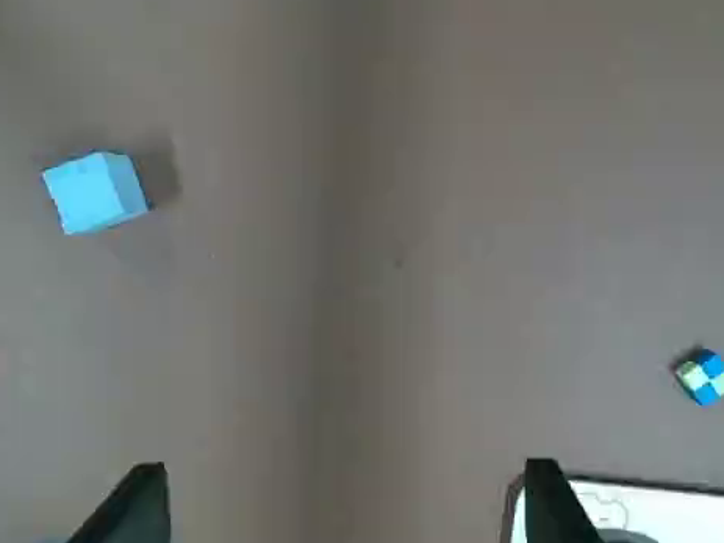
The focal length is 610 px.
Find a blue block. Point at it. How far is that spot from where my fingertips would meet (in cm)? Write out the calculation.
Where the fingertips would meet: at (351, 463), depth ≈ 15.6 cm
Blue block: at (96, 190), depth ≈ 54.9 cm
Ahead = object depth - fingertip depth = 54.9 - 15.6 = 39.3 cm
Right of the fingertips ≈ -25.5 cm
Down from the fingertips ≈ -11.1 cm
Total distance = √(ahead² + right² + down²) = √(39.3² + (-25.5)² + (-11.1)²) = 48.1 cm
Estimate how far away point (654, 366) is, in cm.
62.9
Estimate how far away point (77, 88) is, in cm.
60.0
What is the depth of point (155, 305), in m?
0.618
